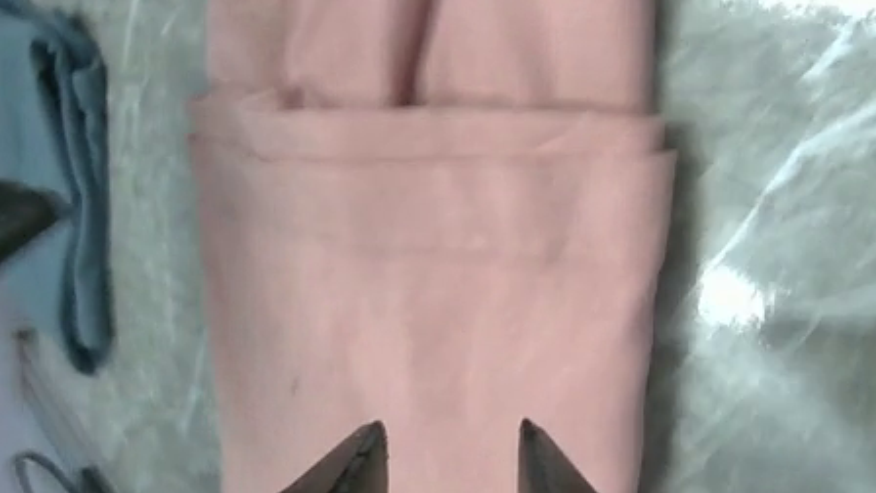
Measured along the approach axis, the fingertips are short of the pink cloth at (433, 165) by 0.093 m.
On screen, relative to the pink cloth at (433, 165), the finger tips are lower.
